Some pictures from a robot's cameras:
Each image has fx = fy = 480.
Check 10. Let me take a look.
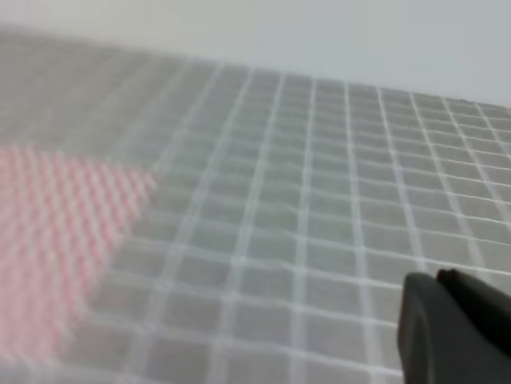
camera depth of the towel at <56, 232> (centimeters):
37.5
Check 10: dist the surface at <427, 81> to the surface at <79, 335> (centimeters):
64.4
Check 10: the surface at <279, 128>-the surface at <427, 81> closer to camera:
surface at <279, 128>
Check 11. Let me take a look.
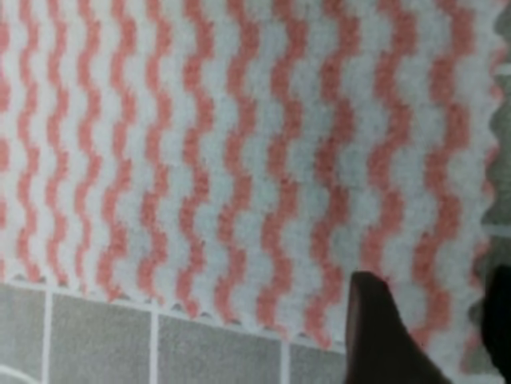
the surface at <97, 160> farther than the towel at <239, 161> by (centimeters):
2.3
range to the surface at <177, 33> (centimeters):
15.4
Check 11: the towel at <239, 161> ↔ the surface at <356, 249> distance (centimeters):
4.4
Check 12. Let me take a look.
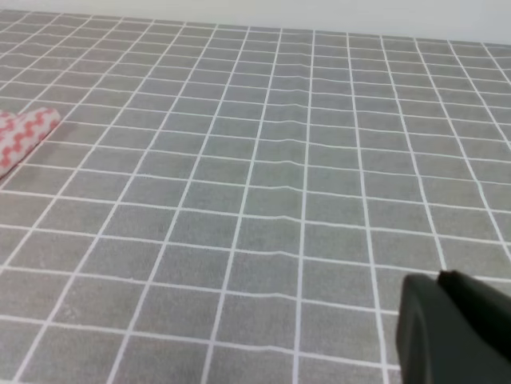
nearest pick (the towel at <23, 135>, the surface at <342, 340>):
surface at <342, 340>
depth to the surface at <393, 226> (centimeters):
36.6
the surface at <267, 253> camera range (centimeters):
33.6
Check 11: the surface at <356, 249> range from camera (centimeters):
13.7
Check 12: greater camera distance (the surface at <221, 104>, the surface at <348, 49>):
surface at <348, 49>
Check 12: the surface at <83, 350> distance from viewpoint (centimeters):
26.7
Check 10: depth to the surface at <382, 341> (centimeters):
31.8
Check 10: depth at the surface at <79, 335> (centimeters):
29.7
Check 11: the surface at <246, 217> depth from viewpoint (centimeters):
15.0
